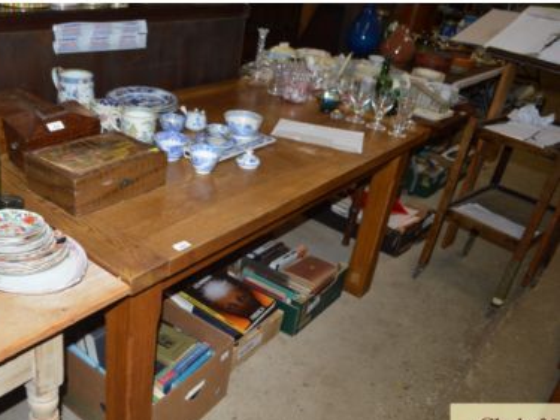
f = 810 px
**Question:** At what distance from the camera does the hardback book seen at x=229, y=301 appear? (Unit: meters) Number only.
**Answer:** 2.622

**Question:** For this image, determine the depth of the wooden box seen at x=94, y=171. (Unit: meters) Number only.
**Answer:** 1.830

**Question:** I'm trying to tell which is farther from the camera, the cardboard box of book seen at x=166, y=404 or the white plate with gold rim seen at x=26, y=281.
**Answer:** cardboard box of book

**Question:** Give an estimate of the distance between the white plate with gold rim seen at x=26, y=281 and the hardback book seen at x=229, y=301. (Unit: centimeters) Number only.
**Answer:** 109.5

